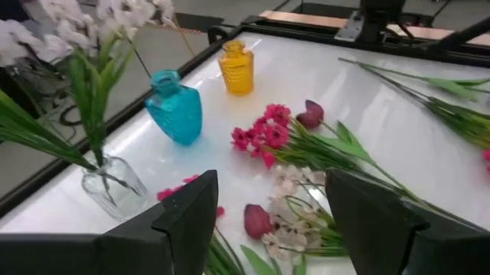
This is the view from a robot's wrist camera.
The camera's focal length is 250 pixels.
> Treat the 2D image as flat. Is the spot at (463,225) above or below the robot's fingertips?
In the 2D image, the spot at (463,225) is below the robot's fingertips.
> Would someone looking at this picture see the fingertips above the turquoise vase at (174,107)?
No.
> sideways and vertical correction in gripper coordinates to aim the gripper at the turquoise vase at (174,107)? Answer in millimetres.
Move the gripper 126 millimetres left and 29 millimetres down.
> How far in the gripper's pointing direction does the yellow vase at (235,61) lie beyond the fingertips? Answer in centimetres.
43.3 centimetres forward.
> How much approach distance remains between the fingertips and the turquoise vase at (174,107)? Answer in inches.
Estimated 11.3 inches.
